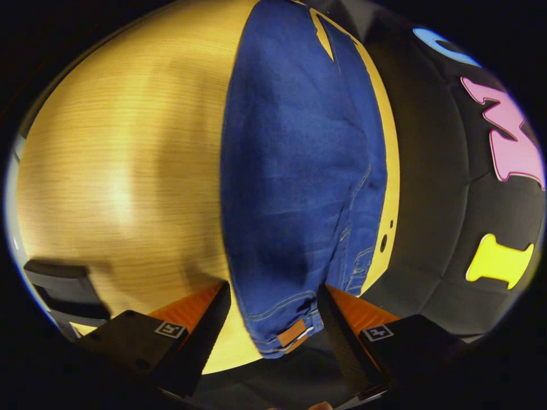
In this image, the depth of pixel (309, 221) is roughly 17.7 centimetres.
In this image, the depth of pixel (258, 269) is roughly 14.8 centimetres.
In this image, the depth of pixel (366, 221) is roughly 30.0 centimetres.
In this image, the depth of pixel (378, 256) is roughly 41.0 centimetres.
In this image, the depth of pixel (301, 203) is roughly 16.8 centimetres.
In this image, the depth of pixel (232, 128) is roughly 12.4 centimetres.
